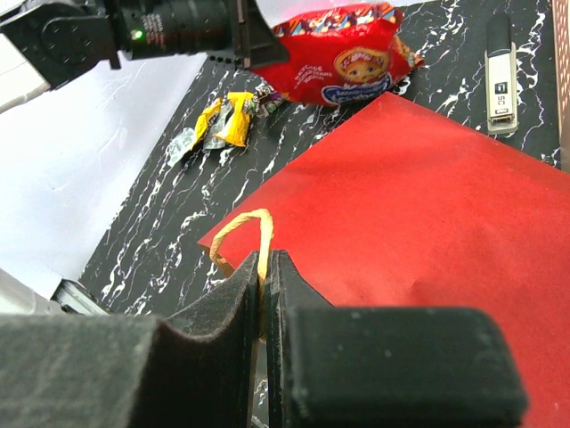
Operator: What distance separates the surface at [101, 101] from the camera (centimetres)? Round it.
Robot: 76 centimetres
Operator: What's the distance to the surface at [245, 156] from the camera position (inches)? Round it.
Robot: 26 inches
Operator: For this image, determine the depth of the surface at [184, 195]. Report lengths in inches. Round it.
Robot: 27 inches
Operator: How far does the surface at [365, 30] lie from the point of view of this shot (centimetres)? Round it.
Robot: 39 centimetres
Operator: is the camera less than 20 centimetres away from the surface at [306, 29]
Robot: no
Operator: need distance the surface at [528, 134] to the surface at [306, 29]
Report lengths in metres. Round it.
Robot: 0.29 metres
